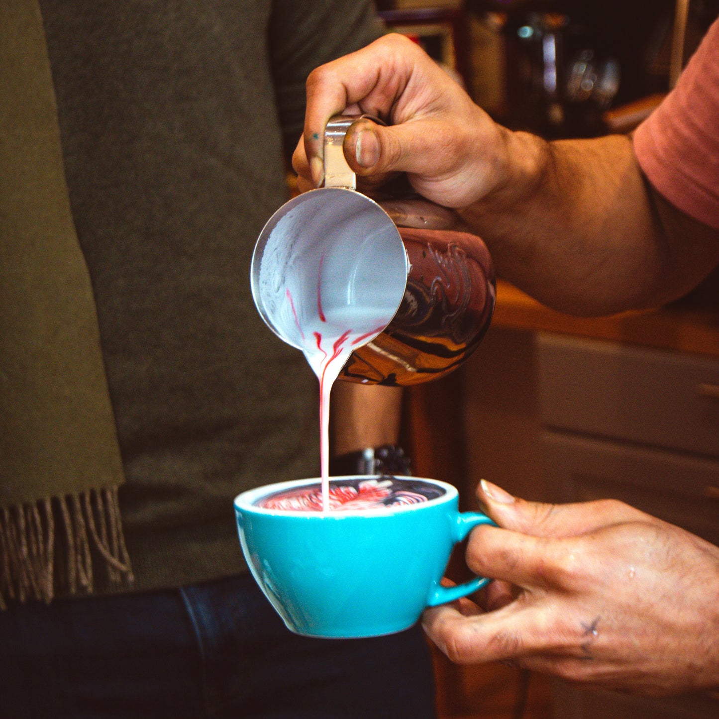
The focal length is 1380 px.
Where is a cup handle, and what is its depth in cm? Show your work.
Pixel: (472, 584)
Endpoints: (450, 601), (475, 512)
Size in pixels = √((475 - 450)² + (601 - 512)²) = 92 px
Real size ≈ 4.2 cm
Depth = focal length · real size / size in pixels = 1380 · 4.2 / 92 = 63.0 cm
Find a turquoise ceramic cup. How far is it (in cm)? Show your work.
Pixel: (353, 561)
Endpoints: (247, 561), (489, 580)
Size in pixels = √((489 - 247)² + (580 - 561)²) = 243 px
Real size ≈ 10.6 cm
Depth = focal length · real size / size in pixels = 1380 · 10.6 / 243 = 60.2 cm
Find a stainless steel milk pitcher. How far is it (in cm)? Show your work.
Pixel: (374, 275)
Endpoints: (272, 215), (479, 338)
Size in pixels = √((479 - 272)² + (338 - 215)²) = 241 px
Real size ≈ 10.7 cm
Depth = focal length · real size / size in pixels = 1380 · 10.7 / 241 = 61.3 cm
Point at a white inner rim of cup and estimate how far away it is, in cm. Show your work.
Pixel: (376, 511)
Endpoints: (234, 500), (457, 494)
Size in pixels = √((457 - 234)² + (500 - 494)²) = 223 px
Real size ≈ 10.2 cm
Depth = focal length · real size / size in pixels = 1380 · 10.2 / 223 = 63.1 cm
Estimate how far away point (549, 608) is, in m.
0.62
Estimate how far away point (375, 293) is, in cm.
61.1
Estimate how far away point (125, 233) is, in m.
0.77
